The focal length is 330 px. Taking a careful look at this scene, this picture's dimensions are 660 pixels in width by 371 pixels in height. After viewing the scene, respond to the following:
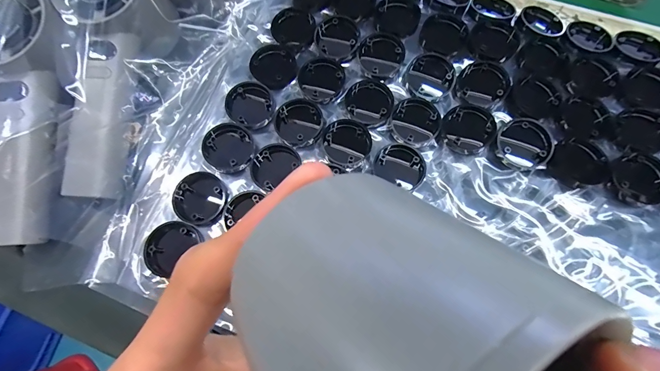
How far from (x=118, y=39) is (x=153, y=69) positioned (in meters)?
0.03

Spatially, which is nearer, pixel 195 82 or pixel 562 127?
pixel 562 127

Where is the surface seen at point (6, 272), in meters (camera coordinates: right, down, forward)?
(-0.203, 0.054, 0.204)

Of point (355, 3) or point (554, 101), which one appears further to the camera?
point (355, 3)

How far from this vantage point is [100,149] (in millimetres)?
200

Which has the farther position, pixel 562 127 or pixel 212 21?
pixel 212 21

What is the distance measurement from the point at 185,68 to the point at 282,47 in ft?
0.22

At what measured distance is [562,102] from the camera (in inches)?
7.92

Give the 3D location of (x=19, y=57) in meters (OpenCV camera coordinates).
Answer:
(-0.181, -0.075, 0.188)

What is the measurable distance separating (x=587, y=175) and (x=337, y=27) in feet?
0.58

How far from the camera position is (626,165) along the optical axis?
0.615ft

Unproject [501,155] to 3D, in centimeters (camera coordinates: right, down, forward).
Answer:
(10.2, -1.8, 19.4)

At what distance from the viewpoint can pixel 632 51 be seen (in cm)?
21.4

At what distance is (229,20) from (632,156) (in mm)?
270

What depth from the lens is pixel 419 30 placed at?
8.57 inches

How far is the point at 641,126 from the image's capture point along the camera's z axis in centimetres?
19.5

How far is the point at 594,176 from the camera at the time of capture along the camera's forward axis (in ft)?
0.60

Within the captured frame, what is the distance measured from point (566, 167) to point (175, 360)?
8.25 inches

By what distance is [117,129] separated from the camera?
0.20 metres

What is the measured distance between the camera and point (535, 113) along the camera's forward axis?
0.649 ft

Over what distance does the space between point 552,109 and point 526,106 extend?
0.02m
